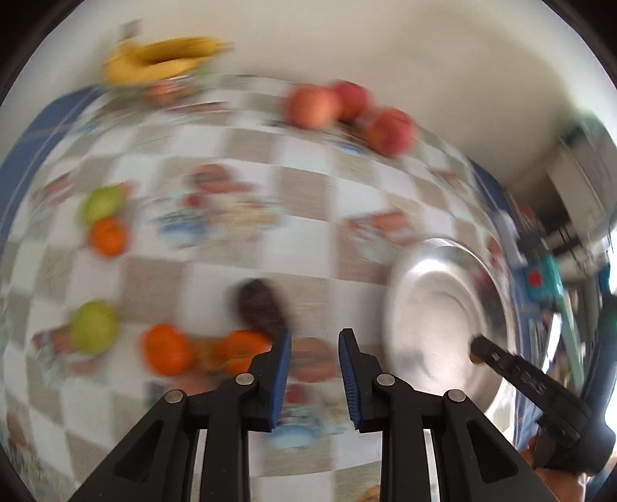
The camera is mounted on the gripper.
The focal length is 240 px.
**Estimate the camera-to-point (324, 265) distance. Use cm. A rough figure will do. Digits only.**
22

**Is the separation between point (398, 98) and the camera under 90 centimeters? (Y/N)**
Y

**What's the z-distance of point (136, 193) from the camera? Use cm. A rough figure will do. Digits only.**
18

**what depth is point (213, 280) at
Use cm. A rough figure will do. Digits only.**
18

